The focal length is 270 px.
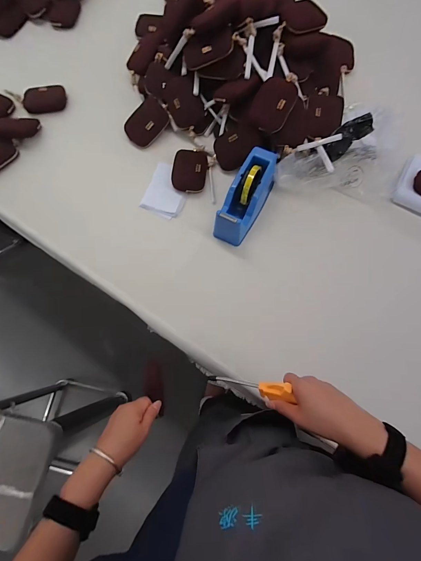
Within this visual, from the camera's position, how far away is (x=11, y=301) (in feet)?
5.544

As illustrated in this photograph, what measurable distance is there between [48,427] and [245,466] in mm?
706

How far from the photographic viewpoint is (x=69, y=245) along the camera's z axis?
0.666m

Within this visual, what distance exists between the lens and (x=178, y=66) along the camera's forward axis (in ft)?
2.245

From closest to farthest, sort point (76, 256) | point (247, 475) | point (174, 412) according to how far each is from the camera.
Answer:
point (247, 475)
point (76, 256)
point (174, 412)

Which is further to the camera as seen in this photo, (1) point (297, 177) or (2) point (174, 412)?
(2) point (174, 412)

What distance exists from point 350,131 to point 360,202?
163 mm

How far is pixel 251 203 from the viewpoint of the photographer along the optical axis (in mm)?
594

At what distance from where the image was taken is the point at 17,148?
2.385 ft

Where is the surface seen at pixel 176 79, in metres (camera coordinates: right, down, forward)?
(-0.086, -0.503, 0.675)

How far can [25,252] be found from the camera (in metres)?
1.590

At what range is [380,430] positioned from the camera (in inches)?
13.55

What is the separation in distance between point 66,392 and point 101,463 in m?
1.160

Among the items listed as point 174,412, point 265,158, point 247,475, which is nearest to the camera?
point 247,475

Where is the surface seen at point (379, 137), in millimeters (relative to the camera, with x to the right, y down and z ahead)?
(382, -325, 612)

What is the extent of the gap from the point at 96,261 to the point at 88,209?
13.6 centimetres

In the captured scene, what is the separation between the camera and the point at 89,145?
2.357ft

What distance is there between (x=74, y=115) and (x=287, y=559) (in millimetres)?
977

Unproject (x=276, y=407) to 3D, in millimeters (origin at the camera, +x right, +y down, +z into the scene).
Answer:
(103, 197, 418)

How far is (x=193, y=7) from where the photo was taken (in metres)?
0.632

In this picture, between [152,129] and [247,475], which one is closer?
[247,475]

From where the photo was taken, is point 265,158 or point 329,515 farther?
point 265,158

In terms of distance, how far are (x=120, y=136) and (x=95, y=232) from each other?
275 mm
